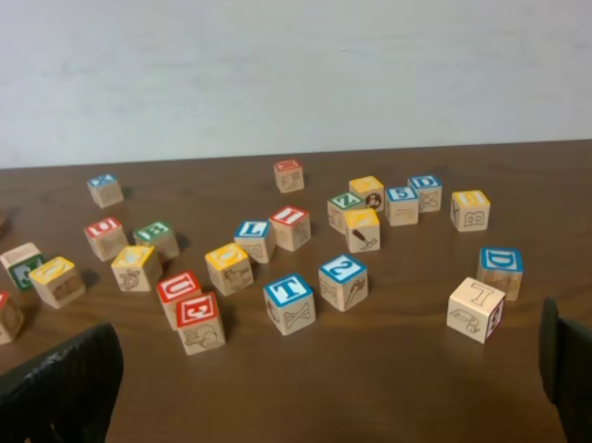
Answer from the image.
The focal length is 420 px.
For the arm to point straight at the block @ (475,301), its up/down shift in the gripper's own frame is 112mm down.
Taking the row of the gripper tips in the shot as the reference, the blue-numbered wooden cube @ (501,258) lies above it.
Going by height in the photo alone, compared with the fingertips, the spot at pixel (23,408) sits lower.
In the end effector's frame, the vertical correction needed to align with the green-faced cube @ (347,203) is 101mm down.
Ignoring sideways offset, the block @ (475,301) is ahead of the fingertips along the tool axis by 173mm.
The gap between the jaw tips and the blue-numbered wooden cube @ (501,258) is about 280mm.
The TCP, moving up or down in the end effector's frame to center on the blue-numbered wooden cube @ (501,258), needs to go 104mm down.
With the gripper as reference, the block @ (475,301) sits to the right.
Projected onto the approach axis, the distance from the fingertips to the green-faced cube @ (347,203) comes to 321mm.
